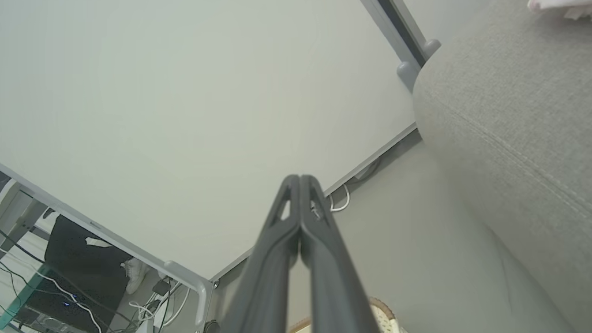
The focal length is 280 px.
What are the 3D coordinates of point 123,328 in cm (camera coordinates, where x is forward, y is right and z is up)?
(151.1, -94.2, -88.4)

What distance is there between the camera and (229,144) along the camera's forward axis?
2.542ft

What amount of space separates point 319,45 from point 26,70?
0.69 meters

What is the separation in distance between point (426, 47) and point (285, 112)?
0.39 meters

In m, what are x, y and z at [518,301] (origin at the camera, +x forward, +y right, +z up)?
(0.432, 0.359, -0.218)

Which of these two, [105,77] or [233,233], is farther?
[233,233]

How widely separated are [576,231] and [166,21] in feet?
2.43

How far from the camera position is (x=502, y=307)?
0.44 meters

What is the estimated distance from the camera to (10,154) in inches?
29.16

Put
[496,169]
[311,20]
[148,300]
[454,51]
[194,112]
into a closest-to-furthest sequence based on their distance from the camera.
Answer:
[496,169]
[454,51]
[311,20]
[194,112]
[148,300]

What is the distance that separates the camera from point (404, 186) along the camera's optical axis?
0.77 metres

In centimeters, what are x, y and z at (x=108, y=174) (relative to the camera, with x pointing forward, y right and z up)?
(79.3, -52.5, -2.1)

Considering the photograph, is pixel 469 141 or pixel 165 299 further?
pixel 165 299

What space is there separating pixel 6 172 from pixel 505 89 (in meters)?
1.14

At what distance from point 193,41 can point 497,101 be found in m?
0.61

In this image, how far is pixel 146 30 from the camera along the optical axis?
0.62 m

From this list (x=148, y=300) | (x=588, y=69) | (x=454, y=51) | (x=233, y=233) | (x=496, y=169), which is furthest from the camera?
(x=148, y=300)

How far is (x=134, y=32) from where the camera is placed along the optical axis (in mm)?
624

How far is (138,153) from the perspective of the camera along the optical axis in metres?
0.77

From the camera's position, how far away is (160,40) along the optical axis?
0.64m

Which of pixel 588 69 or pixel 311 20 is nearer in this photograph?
pixel 588 69

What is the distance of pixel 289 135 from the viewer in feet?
2.54

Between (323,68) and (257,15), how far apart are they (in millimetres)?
193
